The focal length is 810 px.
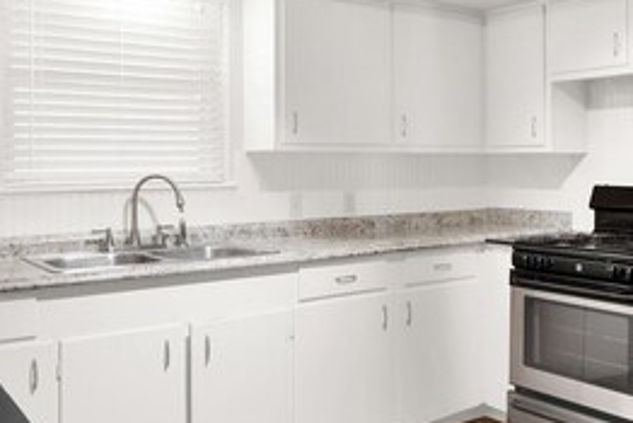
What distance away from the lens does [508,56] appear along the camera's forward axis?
4157 mm

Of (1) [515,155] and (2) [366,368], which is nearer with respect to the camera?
(2) [366,368]

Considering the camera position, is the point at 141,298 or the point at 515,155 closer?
the point at 141,298

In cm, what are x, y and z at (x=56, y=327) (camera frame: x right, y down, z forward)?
(-85, 39, 286)

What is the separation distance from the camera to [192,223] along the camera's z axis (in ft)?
12.4

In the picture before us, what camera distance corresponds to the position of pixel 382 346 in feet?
11.8

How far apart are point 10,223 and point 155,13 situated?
43.2 inches

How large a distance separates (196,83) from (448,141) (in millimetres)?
1299

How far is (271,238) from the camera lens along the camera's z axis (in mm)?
3983

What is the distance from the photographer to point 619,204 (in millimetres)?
3799

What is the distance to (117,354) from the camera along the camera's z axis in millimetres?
2957

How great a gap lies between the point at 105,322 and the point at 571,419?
1.89m

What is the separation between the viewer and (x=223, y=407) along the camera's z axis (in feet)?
10.4

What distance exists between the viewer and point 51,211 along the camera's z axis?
349 centimetres

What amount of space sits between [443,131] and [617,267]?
1370mm

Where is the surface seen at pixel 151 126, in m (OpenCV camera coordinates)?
(-0.71, -0.38, 3.73)

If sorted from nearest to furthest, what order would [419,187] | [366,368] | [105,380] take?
[105,380] < [366,368] < [419,187]

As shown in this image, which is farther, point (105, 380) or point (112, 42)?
point (112, 42)

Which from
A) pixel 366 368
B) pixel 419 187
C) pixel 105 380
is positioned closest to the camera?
pixel 105 380

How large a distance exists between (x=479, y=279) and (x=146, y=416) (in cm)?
170

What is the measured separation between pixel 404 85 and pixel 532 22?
728 mm

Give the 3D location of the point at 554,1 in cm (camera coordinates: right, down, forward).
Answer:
(117, -103, 383)

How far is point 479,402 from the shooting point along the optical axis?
3968 mm
